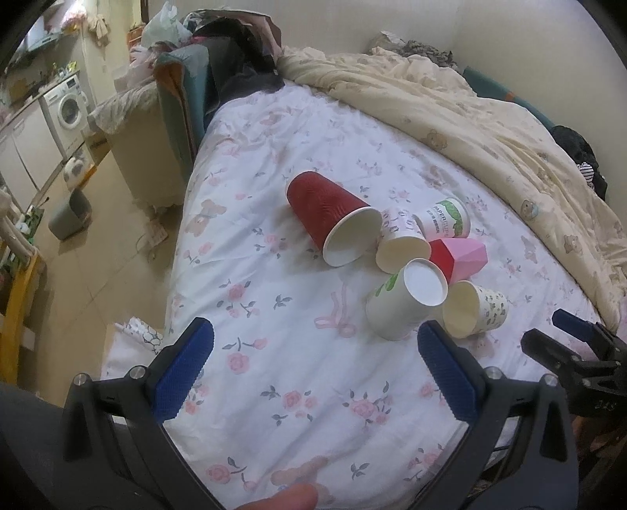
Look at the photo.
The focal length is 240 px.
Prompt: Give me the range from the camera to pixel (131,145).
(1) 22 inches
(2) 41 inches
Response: (1)

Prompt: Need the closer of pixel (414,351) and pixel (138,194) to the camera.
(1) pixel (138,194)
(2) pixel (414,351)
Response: (2)

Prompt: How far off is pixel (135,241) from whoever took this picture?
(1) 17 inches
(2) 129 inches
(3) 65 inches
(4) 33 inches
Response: (4)

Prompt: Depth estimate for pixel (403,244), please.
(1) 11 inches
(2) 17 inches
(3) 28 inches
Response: (1)

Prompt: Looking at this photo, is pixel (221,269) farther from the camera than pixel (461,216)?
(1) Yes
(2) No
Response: (2)

